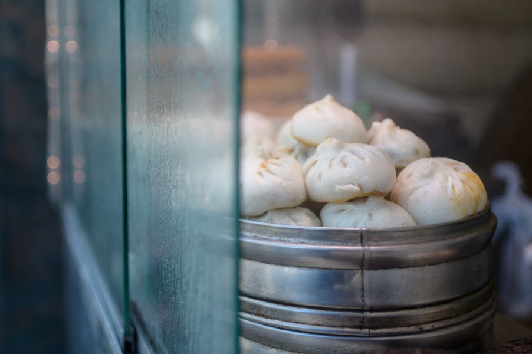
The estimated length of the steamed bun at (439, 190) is 9 centimetres.
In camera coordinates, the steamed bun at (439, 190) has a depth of 78 centimetres.
